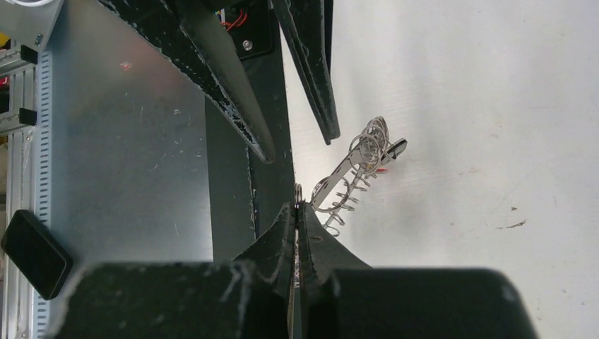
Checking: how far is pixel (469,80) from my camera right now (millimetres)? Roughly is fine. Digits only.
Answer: 332
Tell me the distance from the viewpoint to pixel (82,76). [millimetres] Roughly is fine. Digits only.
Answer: 540
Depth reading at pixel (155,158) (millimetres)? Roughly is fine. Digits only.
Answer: 466
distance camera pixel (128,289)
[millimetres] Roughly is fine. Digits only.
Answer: 31
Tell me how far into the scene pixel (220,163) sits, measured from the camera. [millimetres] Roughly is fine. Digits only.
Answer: 426
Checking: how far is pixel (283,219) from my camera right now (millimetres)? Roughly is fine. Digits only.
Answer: 116
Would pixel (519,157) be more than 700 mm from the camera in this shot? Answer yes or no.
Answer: no
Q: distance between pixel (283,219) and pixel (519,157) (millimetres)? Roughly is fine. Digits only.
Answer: 304
